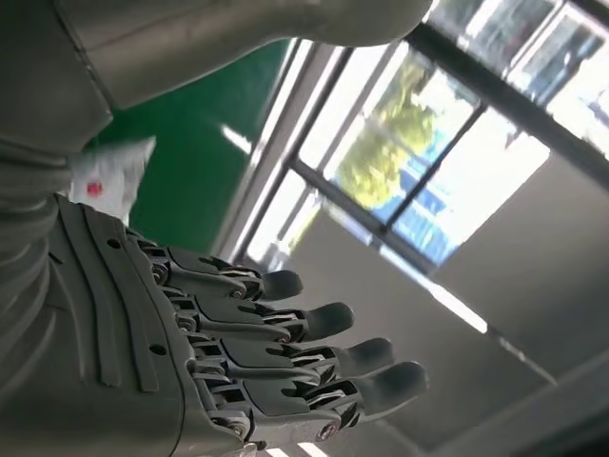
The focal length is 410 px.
From where the picture was taken, pixel <509, 170> is about two hundred thirty-five centimetres away.
Comparing pixel <593, 163> and pixel <450, 188>, the more distant object is pixel <450, 188>.
The distance between the lens and pixel <493, 166> is two hundred thirty-eight centimetres.
As far as I can tell, pixel <478, 48> is two hundred twenty-one centimetres from the camera.
